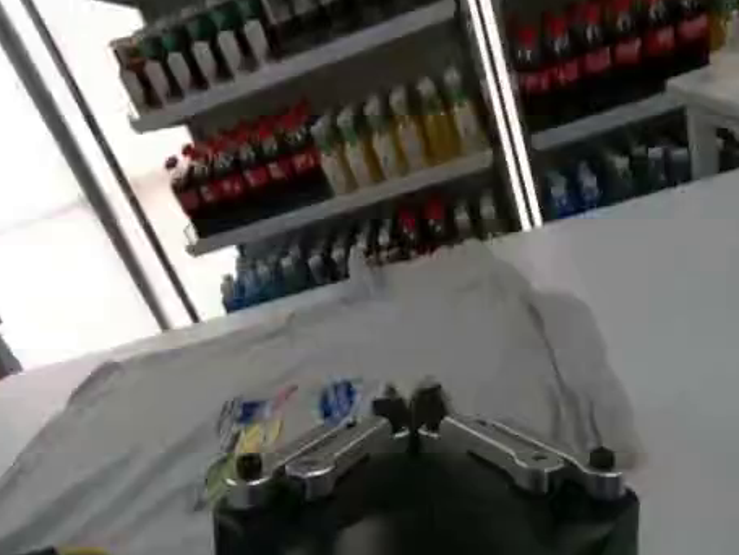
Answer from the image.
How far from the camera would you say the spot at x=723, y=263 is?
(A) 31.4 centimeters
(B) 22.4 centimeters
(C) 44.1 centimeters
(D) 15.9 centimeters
(C) 44.1 centimeters

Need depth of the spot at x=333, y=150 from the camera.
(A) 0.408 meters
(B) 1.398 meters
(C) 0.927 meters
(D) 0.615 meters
(B) 1.398 meters

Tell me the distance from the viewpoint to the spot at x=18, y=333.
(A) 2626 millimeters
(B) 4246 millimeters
(A) 2626 millimeters

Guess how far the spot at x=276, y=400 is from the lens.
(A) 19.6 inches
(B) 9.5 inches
(A) 19.6 inches

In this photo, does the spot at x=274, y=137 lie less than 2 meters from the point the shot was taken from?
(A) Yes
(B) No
(A) Yes

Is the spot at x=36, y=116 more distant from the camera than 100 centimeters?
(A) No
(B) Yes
(B) Yes

